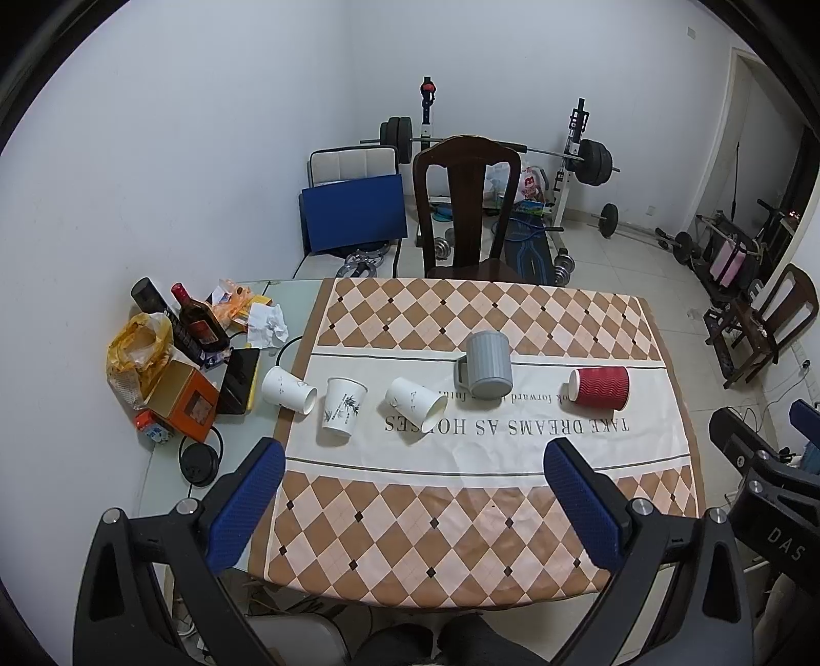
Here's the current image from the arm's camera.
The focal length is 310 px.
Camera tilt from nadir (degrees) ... 39 deg
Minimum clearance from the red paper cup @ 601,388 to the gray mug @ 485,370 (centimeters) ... 12.8 centimetres
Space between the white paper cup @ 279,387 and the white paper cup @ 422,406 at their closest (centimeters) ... 12.9 centimetres
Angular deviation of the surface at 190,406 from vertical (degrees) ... 1 deg
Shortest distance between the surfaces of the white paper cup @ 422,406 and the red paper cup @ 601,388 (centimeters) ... 23.7 centimetres
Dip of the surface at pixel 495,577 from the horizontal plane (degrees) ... 0 deg
